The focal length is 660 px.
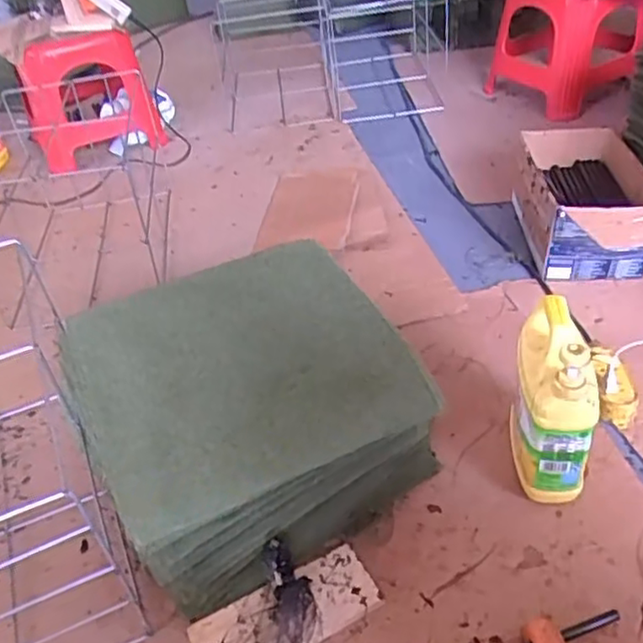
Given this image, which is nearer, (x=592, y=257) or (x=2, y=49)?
(x=592, y=257)

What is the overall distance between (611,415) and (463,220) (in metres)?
0.514

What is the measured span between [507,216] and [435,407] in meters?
0.674

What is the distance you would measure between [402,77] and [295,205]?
2.285 feet

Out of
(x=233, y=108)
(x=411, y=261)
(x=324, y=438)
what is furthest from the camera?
(x=233, y=108)

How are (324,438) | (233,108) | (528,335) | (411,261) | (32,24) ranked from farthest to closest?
1. (233,108)
2. (32,24)
3. (411,261)
4. (528,335)
5. (324,438)

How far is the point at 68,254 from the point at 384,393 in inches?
34.60

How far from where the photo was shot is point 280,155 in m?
1.524

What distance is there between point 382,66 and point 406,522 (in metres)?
1.399

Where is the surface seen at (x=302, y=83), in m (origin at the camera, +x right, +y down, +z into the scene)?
(-0.051, -0.645, 1.798)

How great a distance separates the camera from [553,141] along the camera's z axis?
119.8 cm

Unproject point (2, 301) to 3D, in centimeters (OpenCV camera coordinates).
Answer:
(-55.3, -3.4, 114.8)

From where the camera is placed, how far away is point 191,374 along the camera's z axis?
705mm

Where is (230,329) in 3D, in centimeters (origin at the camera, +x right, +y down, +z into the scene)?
(-10.1, 0.9, 73.6)

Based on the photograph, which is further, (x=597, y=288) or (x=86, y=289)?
(x=86, y=289)

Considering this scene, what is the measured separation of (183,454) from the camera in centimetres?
63.7

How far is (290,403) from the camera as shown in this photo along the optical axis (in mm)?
670

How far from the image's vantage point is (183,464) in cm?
63.4

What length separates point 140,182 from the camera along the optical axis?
1370 mm

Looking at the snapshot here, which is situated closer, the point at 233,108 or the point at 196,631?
the point at 196,631

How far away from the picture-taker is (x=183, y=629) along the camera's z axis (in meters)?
0.706

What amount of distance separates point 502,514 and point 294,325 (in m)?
0.334

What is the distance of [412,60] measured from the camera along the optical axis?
6.162 ft
